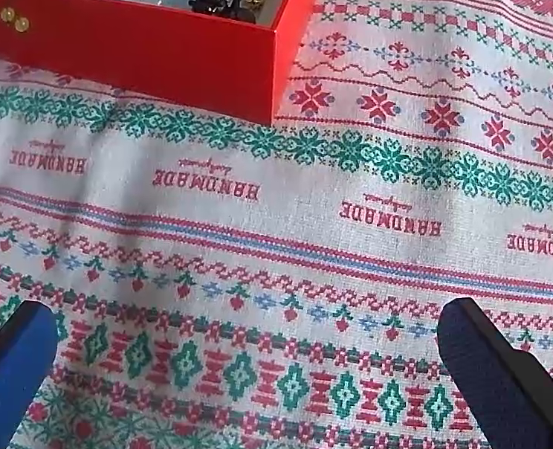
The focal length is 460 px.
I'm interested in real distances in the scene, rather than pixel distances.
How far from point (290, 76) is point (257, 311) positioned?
0.10 metres

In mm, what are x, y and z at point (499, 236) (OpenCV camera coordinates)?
(89, 6, 168)

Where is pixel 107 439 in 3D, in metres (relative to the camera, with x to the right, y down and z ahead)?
(-0.053, 0.072, 0.131)

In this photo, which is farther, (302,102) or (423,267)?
(302,102)

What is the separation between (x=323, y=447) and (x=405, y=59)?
0.17 metres

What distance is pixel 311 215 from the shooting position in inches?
6.56

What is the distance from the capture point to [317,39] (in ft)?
0.66

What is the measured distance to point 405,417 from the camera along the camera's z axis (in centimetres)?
14.5

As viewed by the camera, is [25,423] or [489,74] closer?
[25,423]

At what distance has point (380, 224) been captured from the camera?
0.17 m

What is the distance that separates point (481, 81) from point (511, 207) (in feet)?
0.20

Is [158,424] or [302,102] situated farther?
[302,102]

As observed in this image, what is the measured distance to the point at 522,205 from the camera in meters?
0.17

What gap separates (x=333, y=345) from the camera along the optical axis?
0.508ft

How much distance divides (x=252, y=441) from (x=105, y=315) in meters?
0.07

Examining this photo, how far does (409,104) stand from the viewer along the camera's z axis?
0.609ft

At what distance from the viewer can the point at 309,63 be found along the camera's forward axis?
0.19 metres

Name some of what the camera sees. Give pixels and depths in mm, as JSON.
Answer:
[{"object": "red box", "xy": [135, 43], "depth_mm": 154}]
